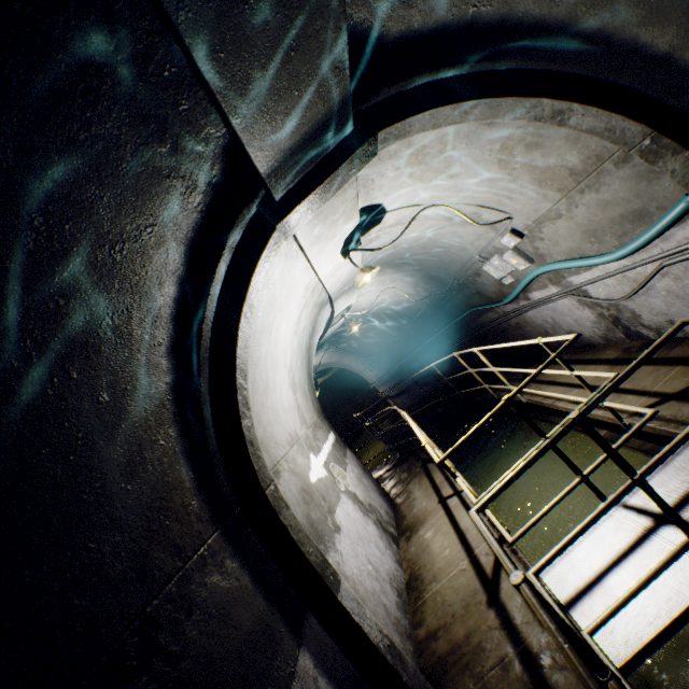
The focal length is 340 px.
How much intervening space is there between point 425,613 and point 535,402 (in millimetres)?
3761

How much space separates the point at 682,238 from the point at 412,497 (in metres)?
5.28

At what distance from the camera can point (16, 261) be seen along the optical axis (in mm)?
1180

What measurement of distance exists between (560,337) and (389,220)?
2.83 m

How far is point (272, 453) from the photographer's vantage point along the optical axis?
367cm

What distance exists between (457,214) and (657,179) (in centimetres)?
240

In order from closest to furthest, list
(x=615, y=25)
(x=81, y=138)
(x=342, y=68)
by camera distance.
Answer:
(x=81, y=138) < (x=342, y=68) < (x=615, y=25)

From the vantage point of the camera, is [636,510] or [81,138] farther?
[636,510]

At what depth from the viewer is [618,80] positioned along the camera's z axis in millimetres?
2520

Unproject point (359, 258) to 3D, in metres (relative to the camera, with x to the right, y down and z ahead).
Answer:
(0.24, -1.43, 5.77)

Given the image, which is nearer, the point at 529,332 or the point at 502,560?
the point at 502,560

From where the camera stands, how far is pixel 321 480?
4555 millimetres

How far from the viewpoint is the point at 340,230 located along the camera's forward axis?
413cm

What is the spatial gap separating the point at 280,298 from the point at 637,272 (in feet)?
13.8

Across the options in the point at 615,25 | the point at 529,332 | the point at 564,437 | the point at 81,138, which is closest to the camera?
the point at 81,138

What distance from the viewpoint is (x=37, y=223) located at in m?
1.22

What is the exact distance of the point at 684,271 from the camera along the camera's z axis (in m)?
3.54

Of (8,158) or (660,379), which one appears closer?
(8,158)

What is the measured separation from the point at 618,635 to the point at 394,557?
2945 millimetres

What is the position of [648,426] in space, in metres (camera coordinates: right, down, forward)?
(3.07, 0.83, 3.48)

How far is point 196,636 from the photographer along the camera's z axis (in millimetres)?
1641

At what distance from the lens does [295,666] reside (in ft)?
6.68

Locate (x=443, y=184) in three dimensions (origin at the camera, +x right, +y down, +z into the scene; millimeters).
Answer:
(1229, -1994, 4297)
